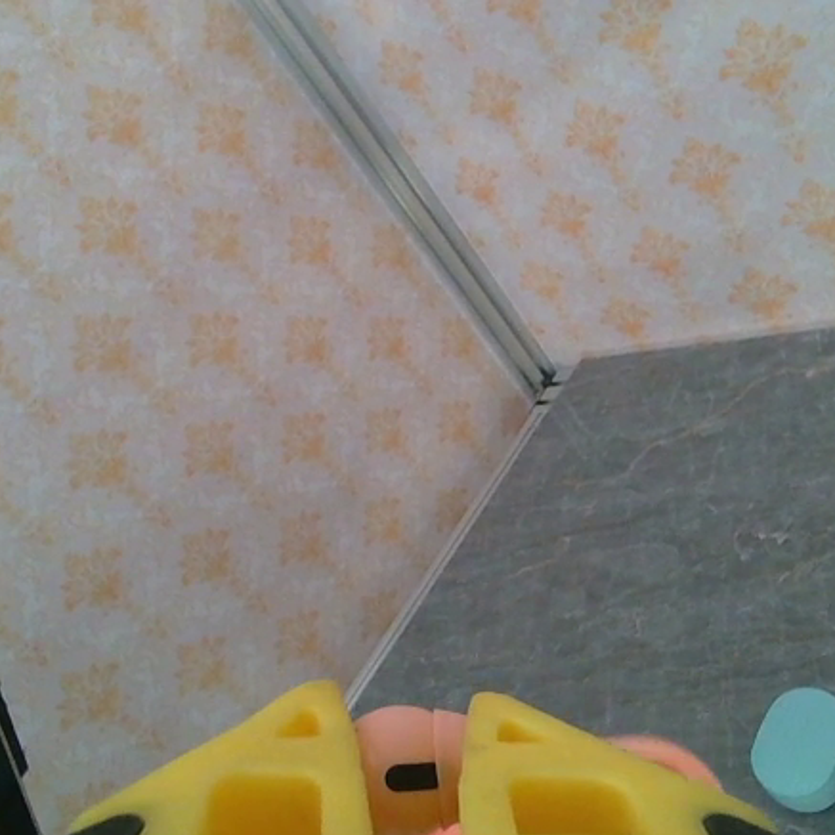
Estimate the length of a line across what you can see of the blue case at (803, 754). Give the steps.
True size ≈ 6.1 cm
Edges: (779, 802), (833, 695)
Size in pixels = √((833 − 779)² + (802 − 695)²) = 120 px
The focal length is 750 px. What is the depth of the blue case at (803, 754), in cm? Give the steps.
Depth = focal length × true size / size in pixels = 750 × 6.1 / 120 = 38.1 cm
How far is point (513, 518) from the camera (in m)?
0.692
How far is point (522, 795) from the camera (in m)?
0.069
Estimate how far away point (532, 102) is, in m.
0.630
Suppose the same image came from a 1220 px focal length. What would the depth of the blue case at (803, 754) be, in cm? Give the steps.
Depth = focal length × true size / size in pixels = 1220 × 6.1 / 120 = 62.0 cm
